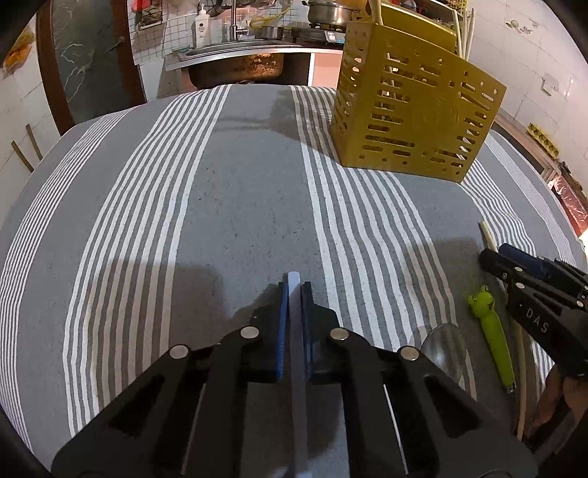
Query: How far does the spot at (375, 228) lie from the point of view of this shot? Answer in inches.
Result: 6.0 inches.
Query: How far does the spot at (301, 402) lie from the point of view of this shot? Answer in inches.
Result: 3.5 inches.
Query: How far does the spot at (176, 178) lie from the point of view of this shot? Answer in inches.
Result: 6.6 inches.
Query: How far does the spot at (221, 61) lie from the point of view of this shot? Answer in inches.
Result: 27.1 inches.
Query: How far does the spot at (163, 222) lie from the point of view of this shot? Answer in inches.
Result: 5.5 inches.
